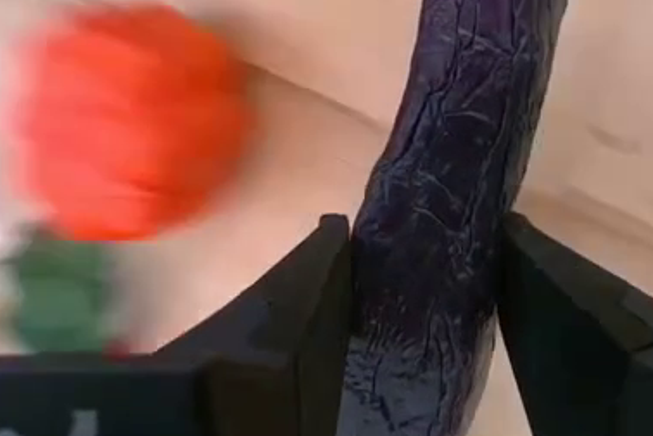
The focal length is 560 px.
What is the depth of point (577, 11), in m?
0.15
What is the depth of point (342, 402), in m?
0.10
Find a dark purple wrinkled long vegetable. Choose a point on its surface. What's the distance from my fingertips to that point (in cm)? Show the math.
Where the fingertips would meet: pixel (428, 236), depth ≈ 10.9 cm
Dark purple wrinkled long vegetable: pixel (474, 85), depth ≈ 9.1 cm
Forward = object depth - fingertip depth = 9.1 - 10.9 = -1.8 cm
Right of the fingertips ≈ 0.6 cm
Down from the fingertips ≈ -2.7 cm
Total distance = √(forward² + right² + down²) = √((-1.8)² + 0.6² + (-2.7)²) = 3.3 cm
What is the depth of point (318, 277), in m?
0.08
